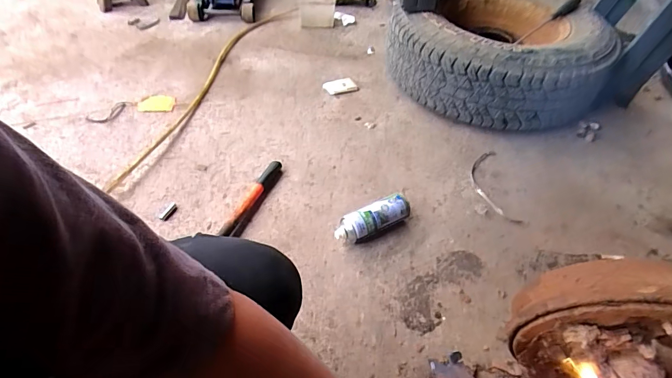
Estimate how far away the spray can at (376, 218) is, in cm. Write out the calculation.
Opposite edges: (334, 237), (409, 203)
Actual size: about 19.2 cm
Apparent size = sqrt((409 - 334)^2 + (237 - 203)^2) = 82 px
Focal length: about 370 px
Distance from the camera = focal length * actual size / apparent size = 370 * 19.2 / 82 = 86.6 cm
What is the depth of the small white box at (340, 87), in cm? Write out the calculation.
Opposite edges: (324, 90), (356, 83)
Actual size: about 11.4 cm
Apparent size = sqrt((356 - 324)^2 + (90 - 83)^2) = 33 px
Distance from the camera = focal length * actual size / apparent size = 370 * 11.4 / 33 = 127.8 cm
